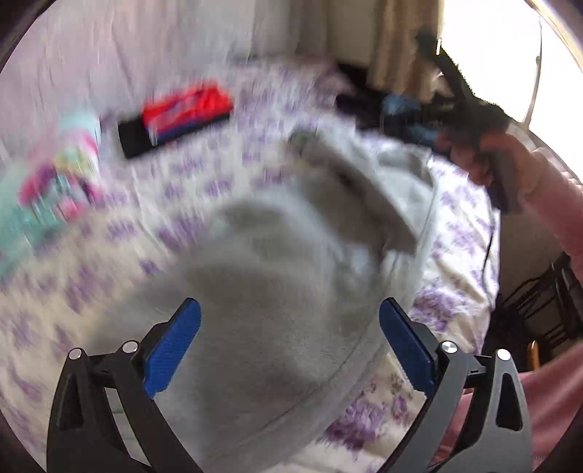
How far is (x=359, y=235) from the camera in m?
0.257

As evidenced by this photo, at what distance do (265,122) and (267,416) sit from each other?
582 millimetres

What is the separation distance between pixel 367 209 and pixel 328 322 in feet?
0.518

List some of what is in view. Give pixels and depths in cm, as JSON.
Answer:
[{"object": "bed", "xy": [109, 291], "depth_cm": 18.1}]

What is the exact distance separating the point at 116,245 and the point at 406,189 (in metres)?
0.449

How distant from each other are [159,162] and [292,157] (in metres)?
0.263

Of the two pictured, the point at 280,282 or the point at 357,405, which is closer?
the point at 357,405

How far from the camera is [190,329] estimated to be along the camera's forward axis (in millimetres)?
96

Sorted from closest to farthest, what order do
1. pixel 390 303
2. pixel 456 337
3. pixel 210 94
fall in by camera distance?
pixel 390 303 → pixel 456 337 → pixel 210 94

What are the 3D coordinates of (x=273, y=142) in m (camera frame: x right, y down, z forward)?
(-0.033, -0.201, 0.436)

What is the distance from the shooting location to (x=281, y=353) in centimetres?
16.5

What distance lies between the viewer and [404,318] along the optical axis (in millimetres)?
86

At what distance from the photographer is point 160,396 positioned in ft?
0.402

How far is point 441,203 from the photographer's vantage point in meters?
0.344

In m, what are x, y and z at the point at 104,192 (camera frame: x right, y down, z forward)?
(-0.320, -0.081, 0.285)

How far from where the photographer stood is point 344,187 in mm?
293

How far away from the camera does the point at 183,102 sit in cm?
45.0

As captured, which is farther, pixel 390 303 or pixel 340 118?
pixel 340 118
